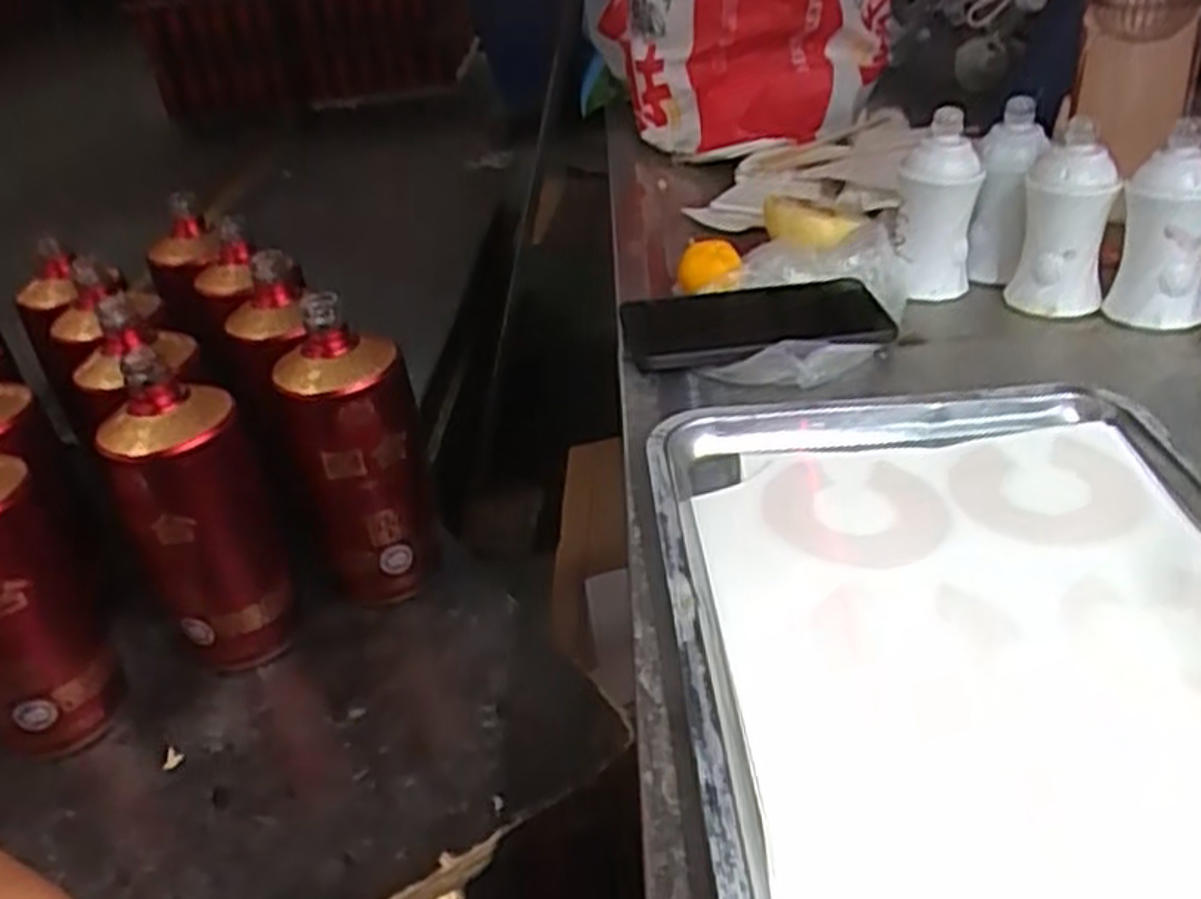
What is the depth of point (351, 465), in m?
0.605
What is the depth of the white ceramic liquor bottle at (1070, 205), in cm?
63.6
